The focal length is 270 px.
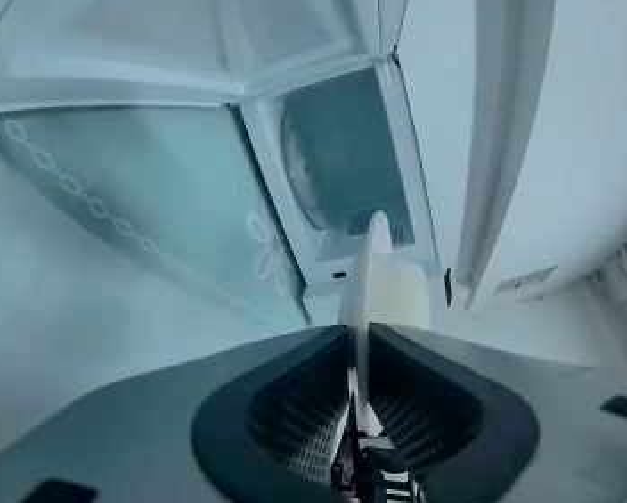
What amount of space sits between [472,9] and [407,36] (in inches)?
8.21

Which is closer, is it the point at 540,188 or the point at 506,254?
the point at 540,188

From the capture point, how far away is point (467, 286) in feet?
7.247

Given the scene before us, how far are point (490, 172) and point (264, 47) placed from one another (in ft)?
3.876

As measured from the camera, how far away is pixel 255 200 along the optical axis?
16.57 inches

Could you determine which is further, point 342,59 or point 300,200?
point 300,200

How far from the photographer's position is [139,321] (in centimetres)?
21.1

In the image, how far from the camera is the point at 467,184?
1091 millimetres

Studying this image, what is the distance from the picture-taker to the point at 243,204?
38.6 cm

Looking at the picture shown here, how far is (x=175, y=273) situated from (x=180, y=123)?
6.49 inches

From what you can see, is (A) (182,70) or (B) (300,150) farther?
(B) (300,150)

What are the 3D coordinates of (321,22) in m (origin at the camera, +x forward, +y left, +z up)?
(0.177, 0.000, 0.192)

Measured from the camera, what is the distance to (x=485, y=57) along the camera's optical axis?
577mm

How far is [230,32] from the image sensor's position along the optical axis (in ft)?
0.534

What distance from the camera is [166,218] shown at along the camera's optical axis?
0.832 feet

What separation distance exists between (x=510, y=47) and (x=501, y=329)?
283.3cm

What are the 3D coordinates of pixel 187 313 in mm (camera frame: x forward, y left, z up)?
(264, 123, -63)

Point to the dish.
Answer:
(371, 273)
